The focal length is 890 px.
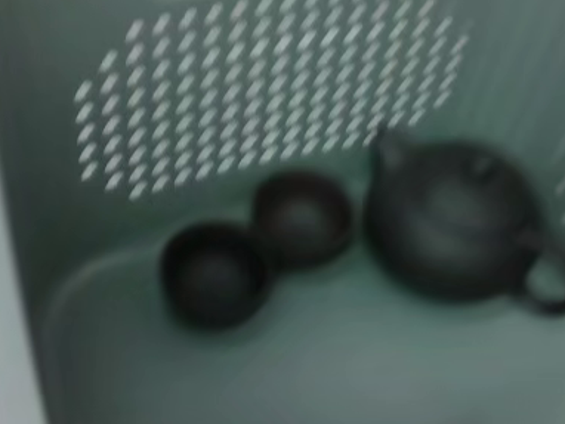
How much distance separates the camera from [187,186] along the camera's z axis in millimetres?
391

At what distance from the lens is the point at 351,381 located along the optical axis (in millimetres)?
380

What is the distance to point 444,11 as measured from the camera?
0.364 m

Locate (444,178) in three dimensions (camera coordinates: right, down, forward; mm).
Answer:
(70, -15, 382)

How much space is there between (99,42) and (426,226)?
0.500ft

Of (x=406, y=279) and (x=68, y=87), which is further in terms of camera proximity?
(x=406, y=279)

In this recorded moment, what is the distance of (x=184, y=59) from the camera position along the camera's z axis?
338 millimetres

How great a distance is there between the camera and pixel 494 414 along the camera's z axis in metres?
0.377

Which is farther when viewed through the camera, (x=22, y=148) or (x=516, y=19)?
(x=516, y=19)

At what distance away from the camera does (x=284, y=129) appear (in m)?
0.386

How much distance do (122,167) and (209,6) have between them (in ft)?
0.263

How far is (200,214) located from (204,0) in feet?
0.383

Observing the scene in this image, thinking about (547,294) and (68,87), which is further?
(547,294)

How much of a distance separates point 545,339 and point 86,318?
202mm

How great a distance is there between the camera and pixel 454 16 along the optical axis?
1.209 feet

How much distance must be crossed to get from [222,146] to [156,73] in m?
0.054

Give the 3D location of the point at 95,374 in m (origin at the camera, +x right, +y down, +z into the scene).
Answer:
(-0.075, 0.065, 0.369)

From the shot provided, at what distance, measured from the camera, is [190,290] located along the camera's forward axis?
1.267ft

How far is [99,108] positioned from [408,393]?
0.566 feet

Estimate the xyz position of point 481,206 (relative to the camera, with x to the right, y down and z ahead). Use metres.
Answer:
(0.084, -0.002, 0.377)

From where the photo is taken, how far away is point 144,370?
0.372 m
